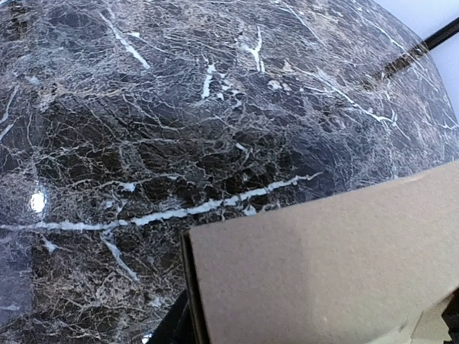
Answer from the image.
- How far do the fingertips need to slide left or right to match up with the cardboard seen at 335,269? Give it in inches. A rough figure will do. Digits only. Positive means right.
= +1
